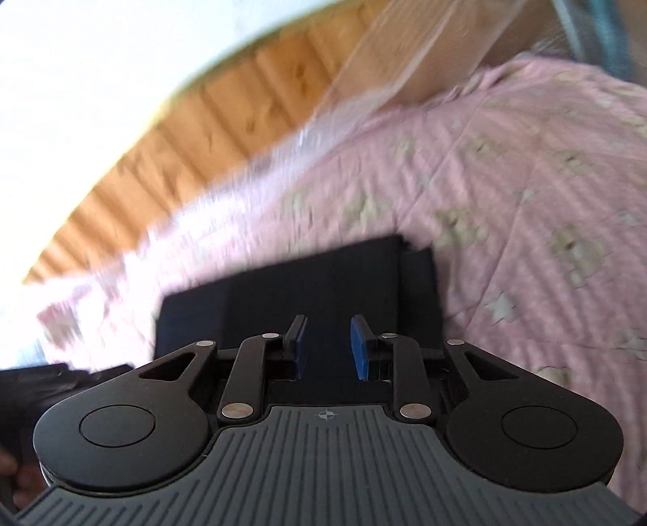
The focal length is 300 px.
Say which is more distant from the camera: the quilt @ (526, 211) or the point at (506, 332).

The quilt @ (526, 211) is the more distant one.

The quilt @ (526, 211) to the point at (210, 159), how far? I need it in inches.

Close to 15.8 inches.

Not the pixel distance, the real one: how far is the point at (519, 59) from the point at (578, 189)? I need it in inches.

They're about 13.8 inches apart.

The point at (210, 159) and the point at (504, 286): which one is nearer to the camera?

I'd say the point at (504, 286).

camera to the point at (251, 237) distance pls
I need it in inches.

Approximately 14.3 inches.

Please give distance of the point at (504, 286) from the point at (251, 237). I need it in inches.

Best guess: 11.3 inches.

